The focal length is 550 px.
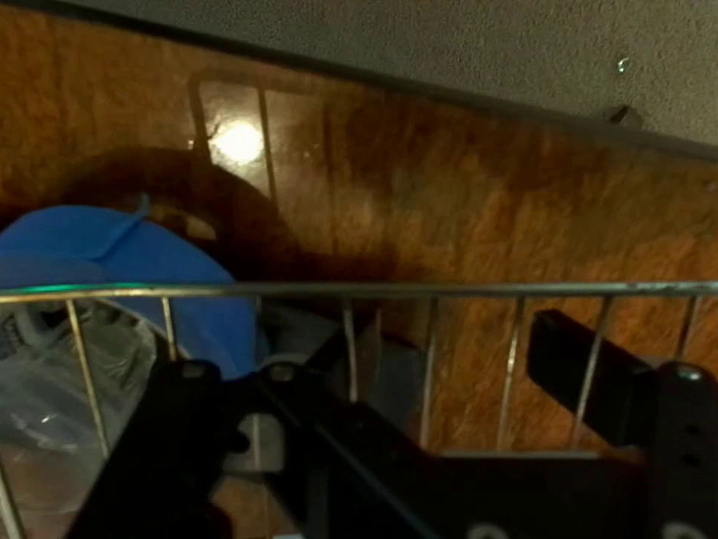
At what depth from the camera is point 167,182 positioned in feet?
0.638

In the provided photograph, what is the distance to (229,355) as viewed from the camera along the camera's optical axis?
179mm

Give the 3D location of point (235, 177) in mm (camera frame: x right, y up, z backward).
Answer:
(-43, 32, -191)

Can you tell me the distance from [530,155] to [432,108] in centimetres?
3.5

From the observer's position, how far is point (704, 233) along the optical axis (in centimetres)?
18.6

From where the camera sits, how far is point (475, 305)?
207 millimetres

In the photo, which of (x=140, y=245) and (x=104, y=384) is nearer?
(x=140, y=245)

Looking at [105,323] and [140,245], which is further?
[105,323]

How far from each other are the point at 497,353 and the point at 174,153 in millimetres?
142

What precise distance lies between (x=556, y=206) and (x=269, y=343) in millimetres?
113

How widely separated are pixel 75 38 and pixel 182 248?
0.073 metres

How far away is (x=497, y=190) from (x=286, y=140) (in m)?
0.073

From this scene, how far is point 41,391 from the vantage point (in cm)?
19.2

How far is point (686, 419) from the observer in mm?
98

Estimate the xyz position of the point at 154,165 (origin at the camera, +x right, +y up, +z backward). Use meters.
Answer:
(-0.072, 0.036, -0.191)

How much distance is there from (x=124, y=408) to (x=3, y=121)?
4.38 inches

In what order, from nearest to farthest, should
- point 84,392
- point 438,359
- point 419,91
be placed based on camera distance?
point 419,91 < point 84,392 < point 438,359

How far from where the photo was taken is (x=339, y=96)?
0.174 m

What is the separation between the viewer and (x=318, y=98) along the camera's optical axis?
17.5 centimetres

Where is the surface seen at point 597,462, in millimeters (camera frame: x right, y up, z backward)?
(41, -33, -96)

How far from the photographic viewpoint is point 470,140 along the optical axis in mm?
178

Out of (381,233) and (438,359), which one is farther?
(438,359)

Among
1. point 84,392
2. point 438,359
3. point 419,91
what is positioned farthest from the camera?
point 438,359
